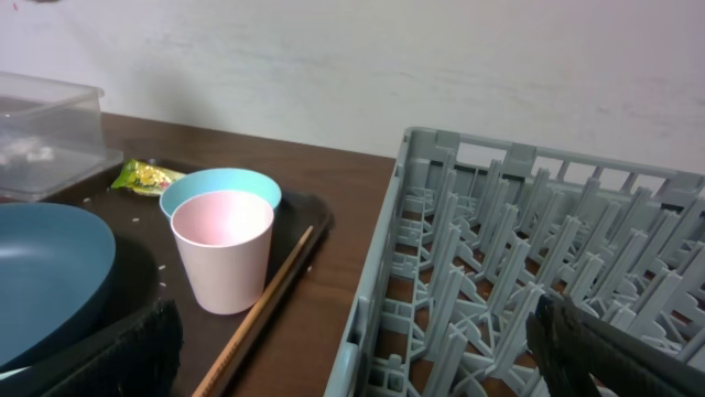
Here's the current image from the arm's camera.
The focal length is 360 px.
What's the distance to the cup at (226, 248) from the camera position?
238 mm or so.
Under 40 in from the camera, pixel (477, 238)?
yes
